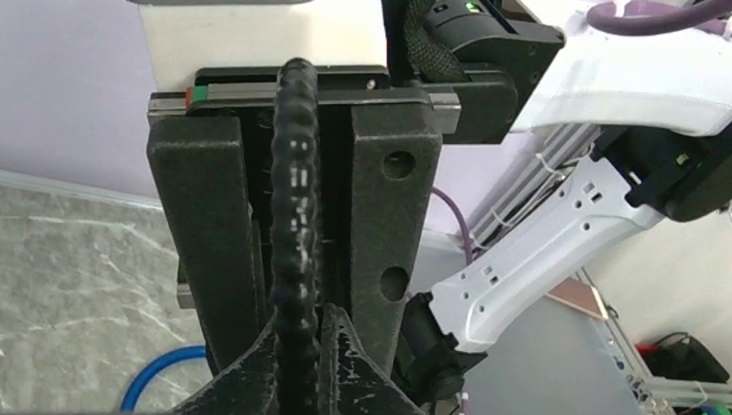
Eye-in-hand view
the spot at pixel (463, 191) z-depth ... 85.5 cm.
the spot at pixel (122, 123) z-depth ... 62.1 cm.
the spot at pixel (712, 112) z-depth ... 35.8 cm.
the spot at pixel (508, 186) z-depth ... 85.6 cm.
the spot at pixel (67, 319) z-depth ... 50.2 cm.
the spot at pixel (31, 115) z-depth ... 58.5 cm.
